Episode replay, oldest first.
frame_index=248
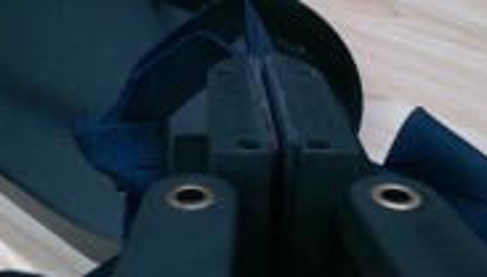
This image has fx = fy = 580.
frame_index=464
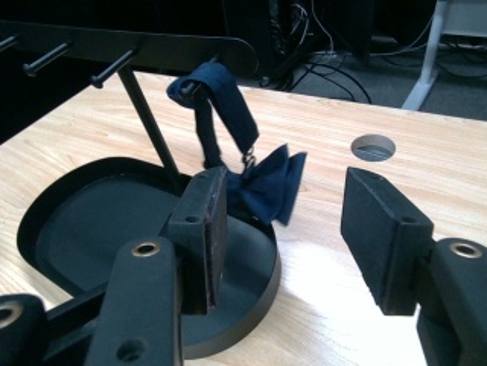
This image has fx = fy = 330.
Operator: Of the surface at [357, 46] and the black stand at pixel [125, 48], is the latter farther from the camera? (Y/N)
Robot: N
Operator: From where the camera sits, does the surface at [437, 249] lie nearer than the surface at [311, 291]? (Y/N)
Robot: Y
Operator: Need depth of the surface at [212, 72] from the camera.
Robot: ~18.9 cm
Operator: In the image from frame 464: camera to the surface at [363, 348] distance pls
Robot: ~23.5 cm
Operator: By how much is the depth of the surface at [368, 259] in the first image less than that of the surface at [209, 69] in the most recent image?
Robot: 12.2 cm
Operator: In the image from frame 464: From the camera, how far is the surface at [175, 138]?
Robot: ~47.1 cm
